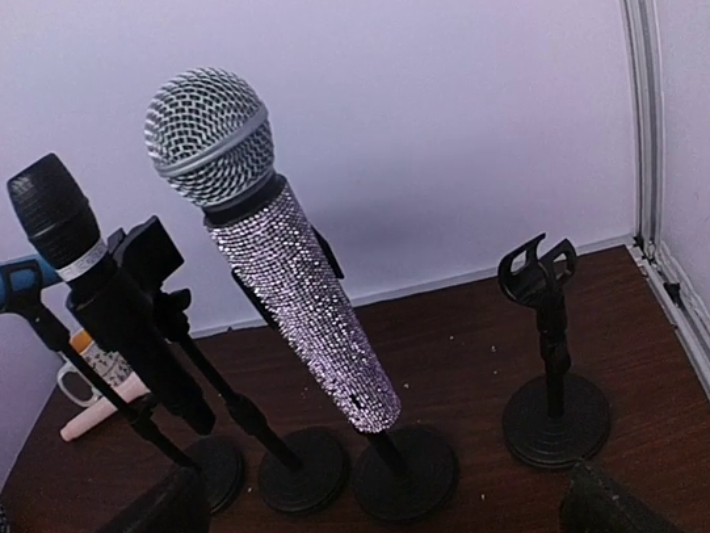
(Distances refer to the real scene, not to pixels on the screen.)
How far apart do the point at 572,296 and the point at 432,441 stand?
0.264 metres

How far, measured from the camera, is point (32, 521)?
1.678 ft

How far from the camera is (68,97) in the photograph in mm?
526

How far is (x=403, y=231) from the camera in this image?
617 mm

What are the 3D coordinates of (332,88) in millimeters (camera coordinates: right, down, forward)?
(-28, -212, 504)

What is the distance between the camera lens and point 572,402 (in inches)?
15.56

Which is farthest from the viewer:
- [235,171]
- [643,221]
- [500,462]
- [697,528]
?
[643,221]

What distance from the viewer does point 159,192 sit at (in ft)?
2.016

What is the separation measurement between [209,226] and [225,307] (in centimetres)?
59.1

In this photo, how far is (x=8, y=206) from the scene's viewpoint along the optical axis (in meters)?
0.659

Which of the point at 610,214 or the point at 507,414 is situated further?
the point at 610,214

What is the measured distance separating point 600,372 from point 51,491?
2.696 ft

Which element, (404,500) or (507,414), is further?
(507,414)

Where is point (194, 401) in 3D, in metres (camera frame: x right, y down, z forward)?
(-0.119, 0.099, 0.305)

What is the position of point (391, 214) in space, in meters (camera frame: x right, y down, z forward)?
(0.050, -0.071, 0.603)

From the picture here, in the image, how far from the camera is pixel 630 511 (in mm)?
63

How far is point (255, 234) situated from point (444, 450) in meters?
0.330

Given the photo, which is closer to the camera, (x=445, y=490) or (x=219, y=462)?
(x=445, y=490)

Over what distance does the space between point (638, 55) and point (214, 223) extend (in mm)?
508

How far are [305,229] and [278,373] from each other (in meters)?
0.455

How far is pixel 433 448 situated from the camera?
419 millimetres

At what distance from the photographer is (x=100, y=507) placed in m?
0.506

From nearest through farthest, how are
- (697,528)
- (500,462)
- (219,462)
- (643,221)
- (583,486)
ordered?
1. (583,486)
2. (697,528)
3. (500,462)
4. (219,462)
5. (643,221)
